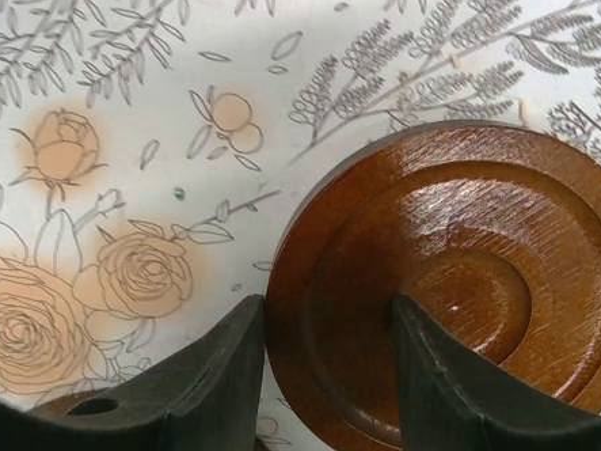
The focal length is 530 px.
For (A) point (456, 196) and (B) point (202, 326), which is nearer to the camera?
(A) point (456, 196)

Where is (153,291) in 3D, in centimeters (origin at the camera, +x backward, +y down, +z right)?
(-15.4, 1.9, -4.2)

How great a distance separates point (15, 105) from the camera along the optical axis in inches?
5.47

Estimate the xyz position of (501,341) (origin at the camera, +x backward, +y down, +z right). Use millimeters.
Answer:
(-151, 34, 58)

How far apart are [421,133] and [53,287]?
0.110m

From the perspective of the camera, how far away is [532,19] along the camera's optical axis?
5.18 inches

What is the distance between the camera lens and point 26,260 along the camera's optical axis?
15.2 cm

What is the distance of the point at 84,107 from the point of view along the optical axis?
13.9 cm

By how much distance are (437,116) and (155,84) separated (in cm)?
7.3

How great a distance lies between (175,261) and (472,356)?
0.288ft

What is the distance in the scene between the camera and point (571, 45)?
5.25 inches

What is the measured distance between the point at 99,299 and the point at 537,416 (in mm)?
125

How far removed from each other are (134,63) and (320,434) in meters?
0.117

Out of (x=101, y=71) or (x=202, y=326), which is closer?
(x=101, y=71)

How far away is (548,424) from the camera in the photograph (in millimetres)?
64

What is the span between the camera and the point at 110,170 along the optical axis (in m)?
0.144

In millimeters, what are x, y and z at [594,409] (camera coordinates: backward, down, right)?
(-155, 56, 90)

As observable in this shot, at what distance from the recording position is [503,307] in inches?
5.81

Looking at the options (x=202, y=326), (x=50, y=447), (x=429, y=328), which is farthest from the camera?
(x=202, y=326)

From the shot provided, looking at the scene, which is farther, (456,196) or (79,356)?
(79,356)

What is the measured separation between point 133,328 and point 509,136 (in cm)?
11.7

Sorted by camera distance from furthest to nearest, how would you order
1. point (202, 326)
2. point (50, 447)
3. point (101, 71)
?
point (202, 326)
point (101, 71)
point (50, 447)

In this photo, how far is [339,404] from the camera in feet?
0.517
